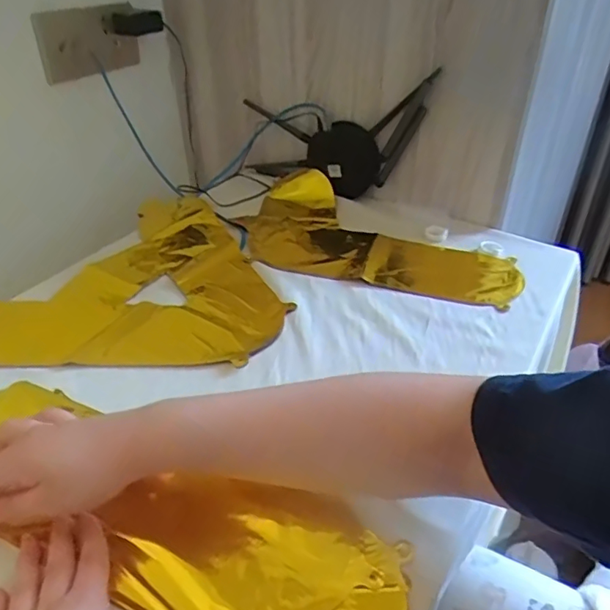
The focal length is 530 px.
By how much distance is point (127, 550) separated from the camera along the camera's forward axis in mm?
380

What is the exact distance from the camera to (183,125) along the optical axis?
3.220ft

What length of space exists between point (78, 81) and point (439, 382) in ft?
2.228

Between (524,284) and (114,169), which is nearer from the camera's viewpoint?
(524,284)

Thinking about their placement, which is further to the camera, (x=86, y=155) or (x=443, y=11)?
(x=86, y=155)

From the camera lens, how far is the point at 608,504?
278 millimetres

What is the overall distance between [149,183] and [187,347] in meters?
0.374

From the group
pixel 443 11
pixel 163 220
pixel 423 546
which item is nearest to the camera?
pixel 423 546

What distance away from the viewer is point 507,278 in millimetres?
658

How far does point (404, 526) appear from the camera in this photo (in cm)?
40.6

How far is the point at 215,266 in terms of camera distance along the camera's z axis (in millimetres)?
684

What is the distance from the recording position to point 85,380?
20.90 inches

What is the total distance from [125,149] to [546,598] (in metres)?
0.794

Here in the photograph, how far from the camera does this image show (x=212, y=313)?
1.962ft

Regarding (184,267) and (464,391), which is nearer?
(464,391)

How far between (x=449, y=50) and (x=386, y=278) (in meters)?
0.380

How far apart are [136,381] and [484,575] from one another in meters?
0.415

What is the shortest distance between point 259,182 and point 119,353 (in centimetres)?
41.4

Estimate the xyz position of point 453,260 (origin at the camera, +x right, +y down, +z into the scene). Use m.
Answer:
(0.200, -0.060, 0.709)

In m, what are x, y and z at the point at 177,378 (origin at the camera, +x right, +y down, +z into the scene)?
(-0.129, 0.074, 0.531)

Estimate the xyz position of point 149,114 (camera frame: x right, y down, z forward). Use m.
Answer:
(-0.273, -0.337, 0.927)

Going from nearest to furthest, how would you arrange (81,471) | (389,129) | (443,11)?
(81,471) → (443,11) → (389,129)

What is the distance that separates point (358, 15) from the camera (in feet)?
2.285
